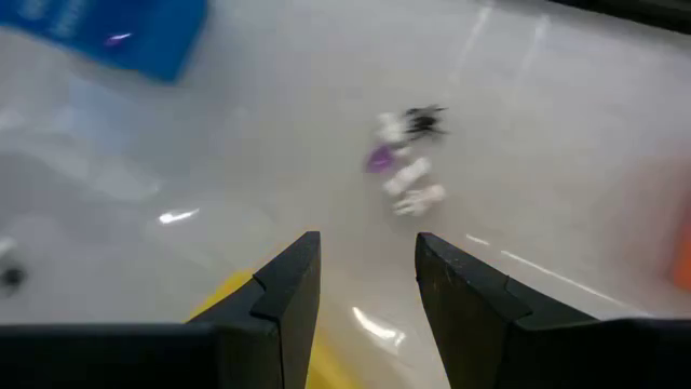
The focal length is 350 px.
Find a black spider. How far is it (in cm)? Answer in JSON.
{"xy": [423, 117], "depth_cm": 26.3}
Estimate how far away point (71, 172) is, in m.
0.319
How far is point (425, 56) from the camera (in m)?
0.272
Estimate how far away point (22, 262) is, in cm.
31.3
